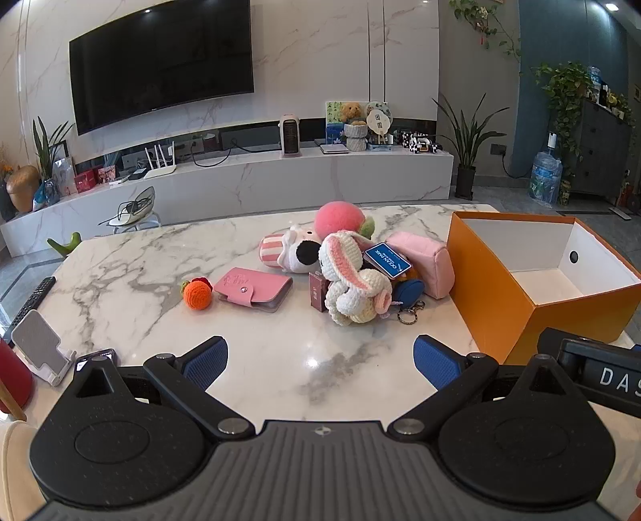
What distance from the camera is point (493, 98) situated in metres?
1.69

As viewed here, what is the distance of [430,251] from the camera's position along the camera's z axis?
372 mm

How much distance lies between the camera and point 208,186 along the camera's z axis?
5.048 feet

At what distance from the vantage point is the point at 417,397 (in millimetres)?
291

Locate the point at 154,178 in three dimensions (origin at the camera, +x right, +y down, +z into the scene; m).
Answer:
(-0.953, -0.506, 1.446)

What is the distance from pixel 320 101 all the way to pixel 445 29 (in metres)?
1.05

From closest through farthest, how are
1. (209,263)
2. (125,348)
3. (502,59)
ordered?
(125,348) < (209,263) < (502,59)

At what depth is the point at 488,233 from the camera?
419mm

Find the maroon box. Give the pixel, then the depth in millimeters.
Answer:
(318,294), 393 millimeters

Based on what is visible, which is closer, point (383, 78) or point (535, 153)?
point (383, 78)

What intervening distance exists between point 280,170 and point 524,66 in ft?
6.75

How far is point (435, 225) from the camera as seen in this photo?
2.047 ft

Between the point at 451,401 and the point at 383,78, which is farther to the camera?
the point at 383,78

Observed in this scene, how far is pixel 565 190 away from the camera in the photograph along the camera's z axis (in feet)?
5.87

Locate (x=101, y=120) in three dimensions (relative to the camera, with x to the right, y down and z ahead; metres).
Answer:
(-1.376, -0.913, 1.301)

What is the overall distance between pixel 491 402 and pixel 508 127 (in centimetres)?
253.1

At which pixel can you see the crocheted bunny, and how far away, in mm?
(355, 281), 318 mm

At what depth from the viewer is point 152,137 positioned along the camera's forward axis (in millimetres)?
1535

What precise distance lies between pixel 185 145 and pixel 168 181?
295 millimetres
